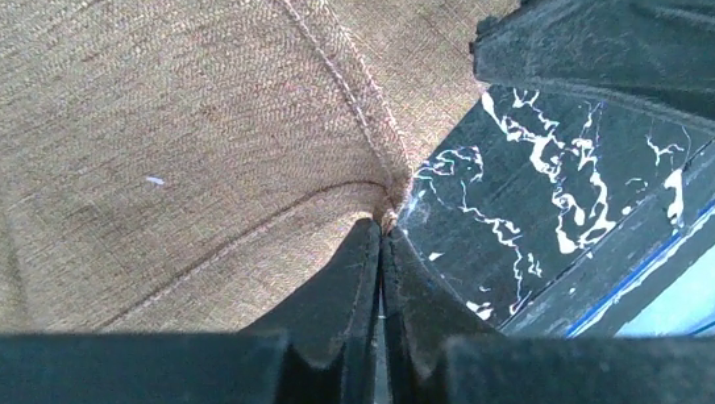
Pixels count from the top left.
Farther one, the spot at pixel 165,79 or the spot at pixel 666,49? The spot at pixel 165,79.
